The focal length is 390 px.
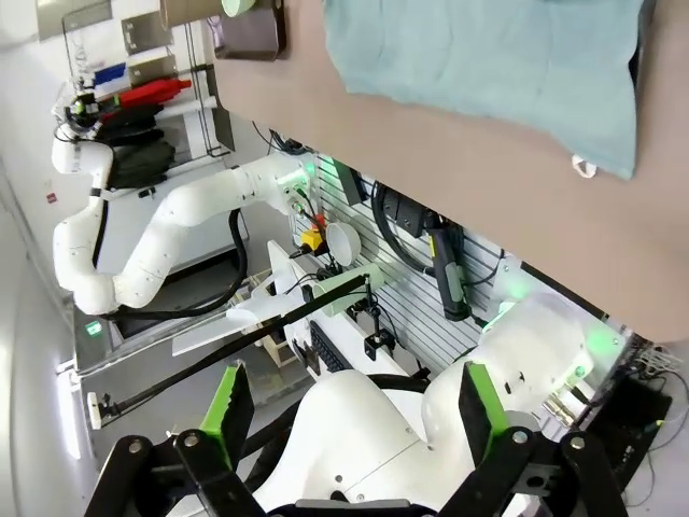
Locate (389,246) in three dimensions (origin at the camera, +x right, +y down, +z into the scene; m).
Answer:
(0.086, -0.047, 0.837)

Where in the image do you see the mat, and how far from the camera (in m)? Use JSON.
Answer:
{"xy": [484, 65], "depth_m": 0.311}

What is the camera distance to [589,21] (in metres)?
0.215

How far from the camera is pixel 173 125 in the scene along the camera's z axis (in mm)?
3696

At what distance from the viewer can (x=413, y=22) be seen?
14.25 inches

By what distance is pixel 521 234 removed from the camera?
1.248ft

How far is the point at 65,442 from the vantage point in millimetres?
2455

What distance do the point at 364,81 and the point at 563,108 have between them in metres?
0.266

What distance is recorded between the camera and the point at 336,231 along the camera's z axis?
95.4 cm

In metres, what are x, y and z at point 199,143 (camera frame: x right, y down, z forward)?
(-1.659, -1.378, 3.990)

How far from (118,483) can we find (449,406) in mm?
403

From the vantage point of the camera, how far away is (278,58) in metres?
0.656

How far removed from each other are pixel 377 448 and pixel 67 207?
415.0cm

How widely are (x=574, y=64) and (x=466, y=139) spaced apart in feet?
0.526

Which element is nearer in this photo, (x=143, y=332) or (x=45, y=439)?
(x=45, y=439)

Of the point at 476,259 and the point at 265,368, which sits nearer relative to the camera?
the point at 476,259

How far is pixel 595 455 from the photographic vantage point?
0.081 m

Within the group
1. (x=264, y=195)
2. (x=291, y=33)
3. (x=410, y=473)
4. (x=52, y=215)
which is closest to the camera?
(x=410, y=473)
